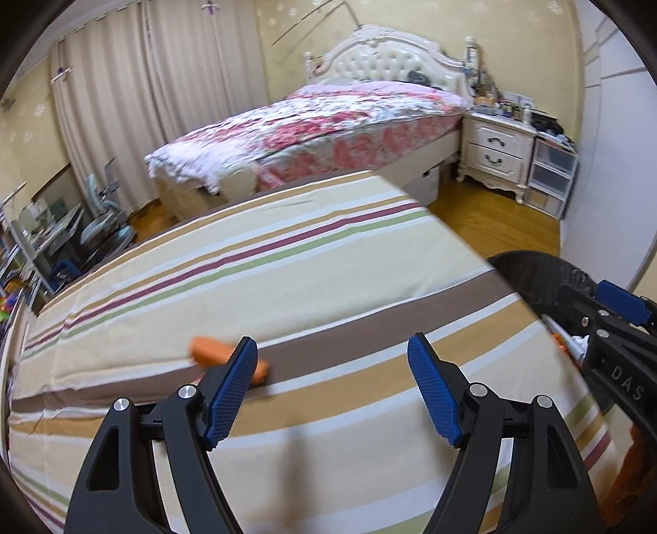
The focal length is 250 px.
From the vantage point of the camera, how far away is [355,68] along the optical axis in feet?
6.00

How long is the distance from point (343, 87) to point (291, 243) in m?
2.14

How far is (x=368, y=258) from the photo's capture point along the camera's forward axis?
0.22m

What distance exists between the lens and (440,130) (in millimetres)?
1158

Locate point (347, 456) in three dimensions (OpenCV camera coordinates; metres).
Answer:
(0.009, 0.099, 0.113)

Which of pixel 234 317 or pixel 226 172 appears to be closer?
pixel 234 317

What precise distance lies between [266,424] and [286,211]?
0.24 meters

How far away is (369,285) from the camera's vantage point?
0.20 meters

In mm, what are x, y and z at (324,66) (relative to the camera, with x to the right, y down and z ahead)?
(-82, -2273, 2036)

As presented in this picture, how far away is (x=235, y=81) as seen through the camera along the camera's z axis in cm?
214.7

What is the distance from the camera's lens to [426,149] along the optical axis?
3.720 ft

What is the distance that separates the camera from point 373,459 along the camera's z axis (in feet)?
0.36

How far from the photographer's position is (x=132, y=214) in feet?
6.80

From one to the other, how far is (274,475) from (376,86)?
2.14m

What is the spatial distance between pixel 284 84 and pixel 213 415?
3.61 metres

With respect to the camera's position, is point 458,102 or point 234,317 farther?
point 458,102

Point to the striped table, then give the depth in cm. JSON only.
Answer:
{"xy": [288, 263], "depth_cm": 23.3}

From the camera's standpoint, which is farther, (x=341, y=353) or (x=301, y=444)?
(x=341, y=353)
